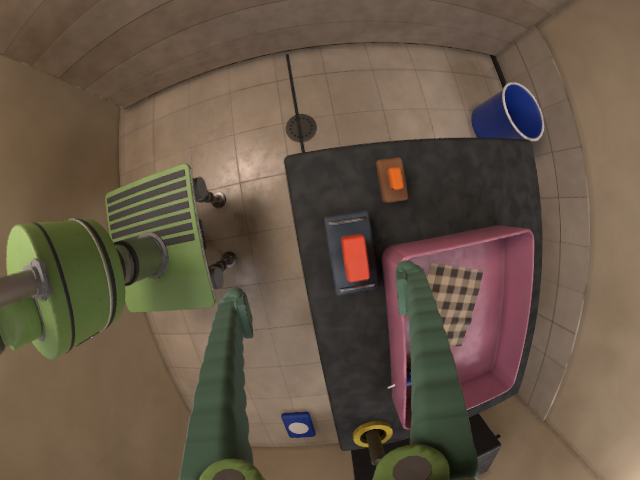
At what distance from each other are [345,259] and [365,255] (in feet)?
0.132

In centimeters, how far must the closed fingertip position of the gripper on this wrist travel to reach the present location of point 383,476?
19.2

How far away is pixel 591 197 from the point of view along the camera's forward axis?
0.763 m

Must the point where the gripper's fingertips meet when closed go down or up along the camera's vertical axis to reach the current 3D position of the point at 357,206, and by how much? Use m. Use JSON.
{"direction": "up", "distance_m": 0.130}

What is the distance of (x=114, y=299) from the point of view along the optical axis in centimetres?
46.8

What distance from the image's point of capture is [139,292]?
87.2cm

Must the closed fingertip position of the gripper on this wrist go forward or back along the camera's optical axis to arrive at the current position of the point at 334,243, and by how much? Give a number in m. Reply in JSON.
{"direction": "forward", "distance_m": 0.300}

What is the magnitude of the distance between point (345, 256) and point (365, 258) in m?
0.040

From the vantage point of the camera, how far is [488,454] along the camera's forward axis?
2.682ft

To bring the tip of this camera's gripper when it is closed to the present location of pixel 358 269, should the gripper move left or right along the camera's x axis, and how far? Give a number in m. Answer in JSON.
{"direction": "right", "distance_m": 0.074}

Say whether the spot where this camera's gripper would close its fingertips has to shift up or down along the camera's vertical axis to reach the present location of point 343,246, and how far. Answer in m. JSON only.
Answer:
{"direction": "up", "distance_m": 0.040}

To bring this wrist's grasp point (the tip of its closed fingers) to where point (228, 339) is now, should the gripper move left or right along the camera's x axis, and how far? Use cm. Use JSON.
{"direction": "left", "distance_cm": 5.7}

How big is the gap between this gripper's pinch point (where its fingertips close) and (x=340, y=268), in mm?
310

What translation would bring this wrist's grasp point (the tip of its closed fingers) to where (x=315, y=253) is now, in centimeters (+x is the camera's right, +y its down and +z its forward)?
(-1.2, -2.2, 33.5)

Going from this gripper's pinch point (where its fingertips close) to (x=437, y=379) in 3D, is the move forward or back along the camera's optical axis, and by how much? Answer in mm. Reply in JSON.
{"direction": "back", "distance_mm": 156}

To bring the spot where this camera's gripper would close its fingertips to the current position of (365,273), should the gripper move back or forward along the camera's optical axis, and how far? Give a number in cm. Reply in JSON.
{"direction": "forward", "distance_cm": 24.7}

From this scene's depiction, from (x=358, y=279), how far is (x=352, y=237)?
0.278ft

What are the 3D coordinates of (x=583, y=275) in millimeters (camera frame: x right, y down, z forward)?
(1645, 222, 862)

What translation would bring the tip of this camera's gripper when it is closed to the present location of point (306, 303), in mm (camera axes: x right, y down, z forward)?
(-82, 323, 1181)

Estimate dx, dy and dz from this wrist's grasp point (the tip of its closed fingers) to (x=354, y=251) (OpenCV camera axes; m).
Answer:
(0.065, -0.031, 0.242)
